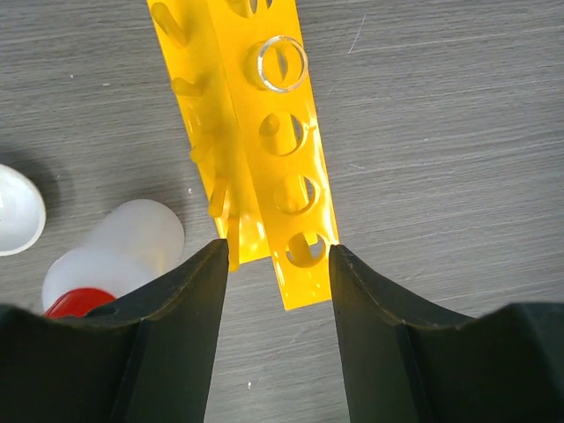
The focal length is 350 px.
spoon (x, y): Not in this picture
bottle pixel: [115, 251]
